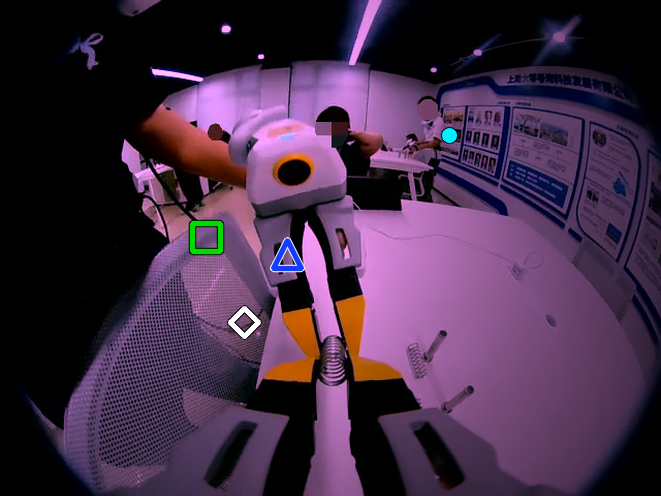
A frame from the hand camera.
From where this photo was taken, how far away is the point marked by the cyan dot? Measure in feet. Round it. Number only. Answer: 11
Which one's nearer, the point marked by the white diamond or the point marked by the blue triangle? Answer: point marked by the blue triangle
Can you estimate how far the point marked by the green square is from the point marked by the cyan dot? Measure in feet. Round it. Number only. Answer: 15
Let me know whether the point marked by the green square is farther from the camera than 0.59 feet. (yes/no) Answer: yes
